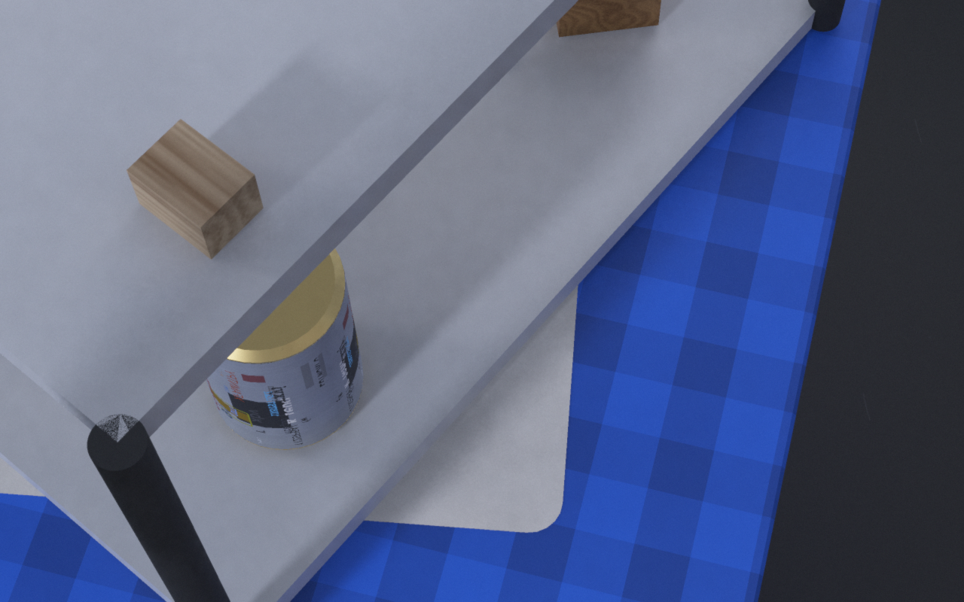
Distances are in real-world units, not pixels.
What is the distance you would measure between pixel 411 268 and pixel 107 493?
187mm

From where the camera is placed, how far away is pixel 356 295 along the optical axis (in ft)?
3.009

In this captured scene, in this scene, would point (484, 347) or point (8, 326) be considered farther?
point (484, 347)

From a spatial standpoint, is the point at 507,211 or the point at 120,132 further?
the point at 507,211

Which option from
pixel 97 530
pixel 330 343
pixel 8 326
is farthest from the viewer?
pixel 97 530

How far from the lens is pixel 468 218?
3.068 ft

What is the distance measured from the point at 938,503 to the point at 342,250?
3.156 ft

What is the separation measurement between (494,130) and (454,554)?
22.8 cm

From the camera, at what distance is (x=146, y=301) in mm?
628

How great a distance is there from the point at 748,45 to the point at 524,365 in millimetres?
217

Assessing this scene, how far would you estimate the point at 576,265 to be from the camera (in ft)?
3.025

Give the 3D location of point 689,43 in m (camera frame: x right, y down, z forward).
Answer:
(0.111, -0.138, 0.980)

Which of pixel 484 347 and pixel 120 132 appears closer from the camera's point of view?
pixel 120 132

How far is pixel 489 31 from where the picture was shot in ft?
2.211

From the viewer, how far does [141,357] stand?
61.9 centimetres

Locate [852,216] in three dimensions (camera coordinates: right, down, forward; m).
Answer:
(0.377, -0.086, 1.858)

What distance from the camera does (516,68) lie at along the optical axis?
0.975m

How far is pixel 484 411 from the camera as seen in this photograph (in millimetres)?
906

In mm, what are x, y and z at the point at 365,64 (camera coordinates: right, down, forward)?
(-43, -87, 669)

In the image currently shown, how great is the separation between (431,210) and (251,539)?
195 millimetres

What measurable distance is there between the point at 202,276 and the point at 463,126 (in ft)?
1.147

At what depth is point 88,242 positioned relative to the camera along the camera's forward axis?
2.094ft

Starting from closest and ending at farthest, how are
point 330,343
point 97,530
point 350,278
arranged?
point 330,343 < point 97,530 < point 350,278
